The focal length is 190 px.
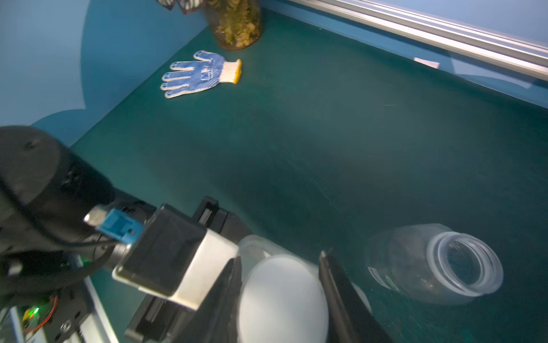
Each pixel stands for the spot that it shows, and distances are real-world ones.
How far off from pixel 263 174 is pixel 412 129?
296 millimetres

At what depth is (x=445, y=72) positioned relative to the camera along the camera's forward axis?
0.407 m

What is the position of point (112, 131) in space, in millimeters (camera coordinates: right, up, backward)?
(-411, 68, -487)

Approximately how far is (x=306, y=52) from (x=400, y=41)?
0.211 metres

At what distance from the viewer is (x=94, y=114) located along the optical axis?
0.530 metres

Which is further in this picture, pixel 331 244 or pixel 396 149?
pixel 396 149

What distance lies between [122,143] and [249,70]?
35.7 centimetres

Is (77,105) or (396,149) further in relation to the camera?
(77,105)

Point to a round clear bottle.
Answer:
[429, 263]

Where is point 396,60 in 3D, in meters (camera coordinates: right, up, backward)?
(0.282, 0.214, -0.441)

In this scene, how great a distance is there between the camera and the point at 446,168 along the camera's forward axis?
0.328 meters

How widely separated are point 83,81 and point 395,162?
2.434 ft

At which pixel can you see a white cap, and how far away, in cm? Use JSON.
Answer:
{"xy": [282, 296], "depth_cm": 7.5}

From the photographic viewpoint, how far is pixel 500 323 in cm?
24.3

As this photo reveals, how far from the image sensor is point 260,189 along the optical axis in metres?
0.364

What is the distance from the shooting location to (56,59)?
0.437 meters

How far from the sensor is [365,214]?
0.318 meters

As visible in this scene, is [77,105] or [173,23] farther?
[173,23]

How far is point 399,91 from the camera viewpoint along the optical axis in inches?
15.98
